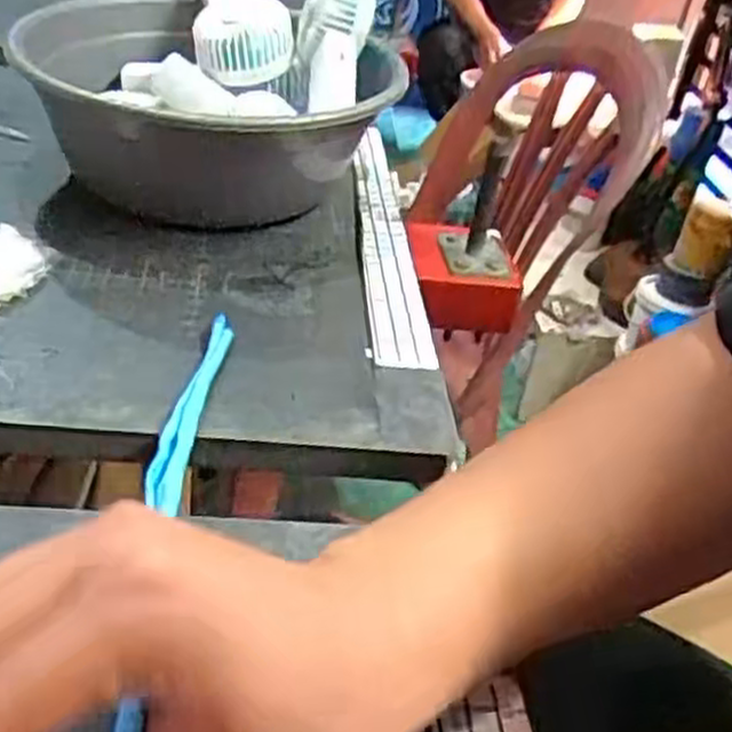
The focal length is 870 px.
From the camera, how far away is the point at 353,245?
52.1cm

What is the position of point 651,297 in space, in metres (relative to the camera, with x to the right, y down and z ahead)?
(0.476, -0.116, 1.506)

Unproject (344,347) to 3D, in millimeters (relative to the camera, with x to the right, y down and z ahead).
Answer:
(-11, -10, 447)

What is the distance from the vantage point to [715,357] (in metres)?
0.349

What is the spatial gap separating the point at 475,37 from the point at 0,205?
1.955m

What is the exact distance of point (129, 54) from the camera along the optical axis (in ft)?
1.963

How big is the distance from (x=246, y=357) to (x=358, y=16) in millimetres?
264

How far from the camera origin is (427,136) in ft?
7.667

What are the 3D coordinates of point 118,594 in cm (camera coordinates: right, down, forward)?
(-5.4, 4.9, 18.9)

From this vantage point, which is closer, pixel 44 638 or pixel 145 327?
pixel 44 638

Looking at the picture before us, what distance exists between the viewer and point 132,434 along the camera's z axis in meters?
0.371

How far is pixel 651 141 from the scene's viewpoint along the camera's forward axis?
934mm

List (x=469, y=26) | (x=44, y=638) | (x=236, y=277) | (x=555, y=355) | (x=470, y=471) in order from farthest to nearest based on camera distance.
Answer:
(x=469, y=26)
(x=555, y=355)
(x=236, y=277)
(x=470, y=471)
(x=44, y=638)

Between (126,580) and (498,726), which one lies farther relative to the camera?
(498,726)

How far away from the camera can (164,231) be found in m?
0.505

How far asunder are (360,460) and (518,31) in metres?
2.131

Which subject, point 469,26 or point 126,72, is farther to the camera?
point 469,26

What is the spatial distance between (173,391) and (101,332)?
60 mm

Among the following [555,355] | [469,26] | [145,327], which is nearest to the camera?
[145,327]

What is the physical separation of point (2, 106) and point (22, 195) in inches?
5.21

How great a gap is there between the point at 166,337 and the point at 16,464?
3.82 inches

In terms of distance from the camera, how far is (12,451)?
0.367m

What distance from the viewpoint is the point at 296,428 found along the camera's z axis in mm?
389
